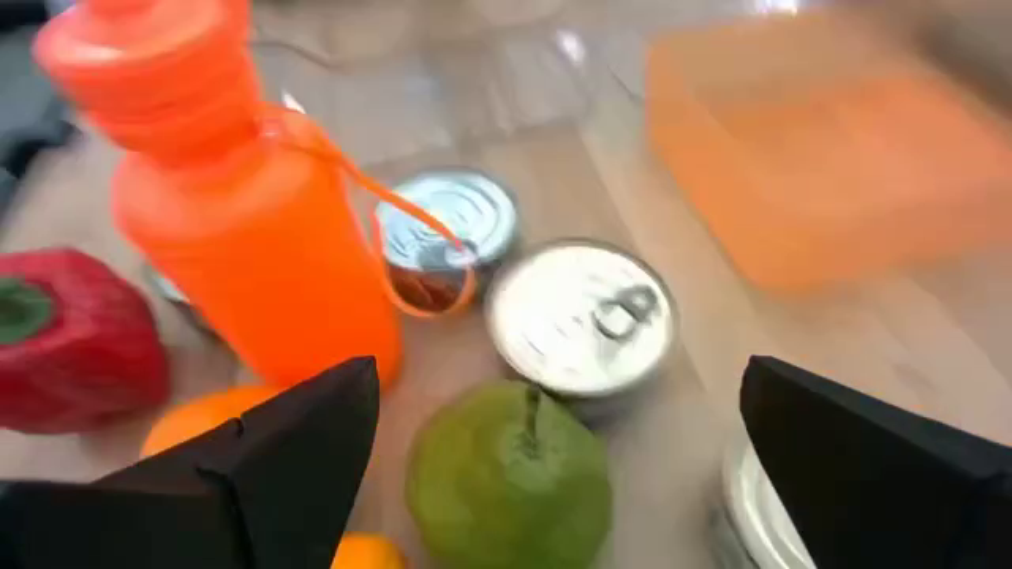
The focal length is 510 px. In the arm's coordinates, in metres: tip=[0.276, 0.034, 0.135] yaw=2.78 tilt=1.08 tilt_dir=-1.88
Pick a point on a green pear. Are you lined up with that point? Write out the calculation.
Green pear: at (509, 473)
Spot straight below the gripper: (567, 497)
Offset right in the image ≈ -0.017 m
Offset up in the image ≈ 0.005 m
Image right, in the arm's axes = (cos(yaw), sin(yaw)) = (cos(2.78), sin(2.78)) = (-0.935, 0.354)
Image up, in the arm's axes = (-sin(yaw), cos(yaw)) = (-0.354, -0.935)
Move = offset right · image right + offset up · image up = -0.017 · (-0.935, 0.354) + 0.005 · (-0.354, -0.935) = (0.014, -0.011) m
New position = tip + move = (0.276, 0.034) + (0.014, -0.011) = (0.290, 0.023) m
Length of the move = √(0.014² + (-0.011)²) = 0.018 m
Lined up (within 0.02 m)? 0.018 < 0.02, so yes
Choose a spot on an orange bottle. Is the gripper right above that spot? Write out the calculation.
Orange bottle: at (237, 206)
Spot straight below the gripper: (567, 497)
Offset right in the image ≈ -0.092 m
Offset up in the image ≈ 0.062 m
Image right, in the arm's axes = (cos(yaw), sin(yaw)) = (cos(2.78), sin(2.78)) = (-0.935, 0.354)
Image up, in the arm's axes = (-sin(yaw), cos(yaw)) = (-0.354, -0.935)
Move = offset right · image right + offset up · image up = -0.092 · (-0.935, 0.354) + 0.062 · (-0.354, -0.935) = (0.064, -0.091) m
New position = tip + move = (0.276, 0.034) + (0.064, -0.091) = (0.340, -0.057) m
Length of the move = √(0.064² + (-0.091)²) = 0.111 m
Lined up (within 0.02 m)? 0.111 ≥ 0.02, so no
